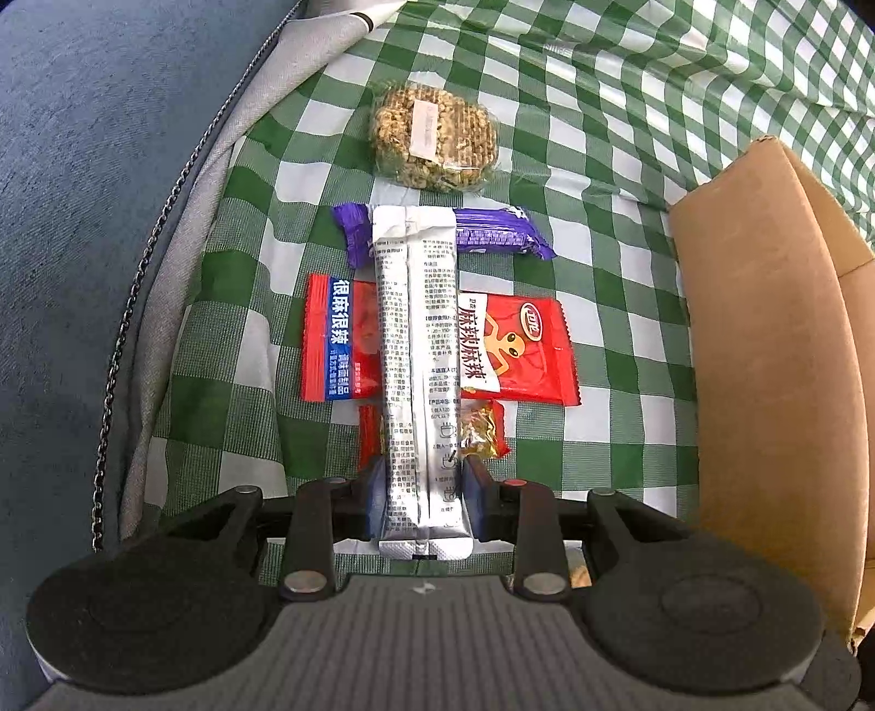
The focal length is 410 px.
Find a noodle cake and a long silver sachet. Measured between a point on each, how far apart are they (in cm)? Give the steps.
Noodle cake: at (435, 137), depth ≈ 21.1 cm
Long silver sachet: at (421, 350), depth ≈ 15.5 cm
Difference in the image plane ≈ 12.8 cm
Depth difference = 21.1 - 15.5 = 5.6 cm
Distance = sqrt(difference in the image plane^2 + depth difference^2) = sqrt(12.8^2 + 5.6^2) = 14.0 cm
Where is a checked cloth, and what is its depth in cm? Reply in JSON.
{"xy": [618, 339], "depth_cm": 24.0}
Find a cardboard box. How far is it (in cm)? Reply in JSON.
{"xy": [766, 356], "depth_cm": 18.7}
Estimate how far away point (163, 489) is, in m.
0.135
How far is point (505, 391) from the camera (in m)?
0.195
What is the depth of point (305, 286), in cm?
19.5
